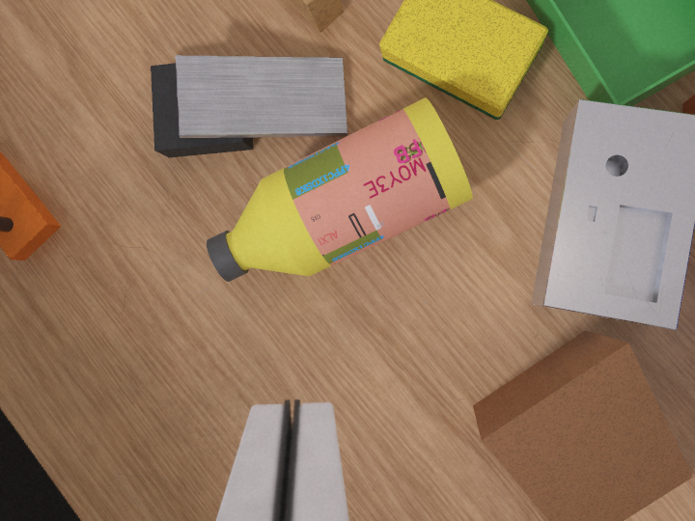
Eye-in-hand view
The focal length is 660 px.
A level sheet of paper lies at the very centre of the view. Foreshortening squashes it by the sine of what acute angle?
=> About 81°
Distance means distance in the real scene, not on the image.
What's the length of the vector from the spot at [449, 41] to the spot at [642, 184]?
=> About 14.4 centimeters
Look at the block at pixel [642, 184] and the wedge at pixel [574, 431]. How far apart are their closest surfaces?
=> About 1.0 centimeters
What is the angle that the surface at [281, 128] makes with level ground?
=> About 20°
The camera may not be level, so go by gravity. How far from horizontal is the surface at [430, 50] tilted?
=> About 0°
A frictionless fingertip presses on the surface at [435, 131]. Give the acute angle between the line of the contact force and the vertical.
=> About 10°
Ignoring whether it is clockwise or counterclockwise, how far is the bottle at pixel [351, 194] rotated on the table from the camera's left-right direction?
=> About 25°
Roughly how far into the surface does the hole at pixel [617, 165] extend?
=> About 1.6 centimeters
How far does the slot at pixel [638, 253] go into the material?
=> About 0.8 centimeters
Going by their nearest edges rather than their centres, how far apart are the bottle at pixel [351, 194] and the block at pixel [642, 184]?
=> About 4.9 centimeters
